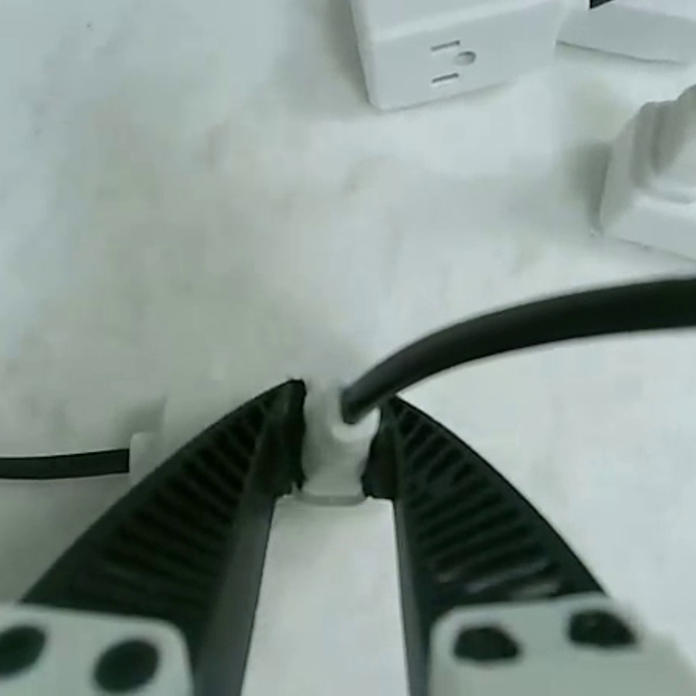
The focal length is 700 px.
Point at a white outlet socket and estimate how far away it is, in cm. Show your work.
Pixel: (455, 22)
Endpoints: (356, 30), (560, 30)
Size in the image = 560 - 356 = 204 px
True size ≈ 5.0 cm
Distance from the camera = focal length · true size / size in the image = 700 · 5.0 / 204 = 17.2 cm
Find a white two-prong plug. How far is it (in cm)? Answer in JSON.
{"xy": [331, 452], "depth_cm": 12.4}
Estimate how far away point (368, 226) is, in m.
0.179
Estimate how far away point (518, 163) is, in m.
0.186
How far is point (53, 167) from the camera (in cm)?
18.1
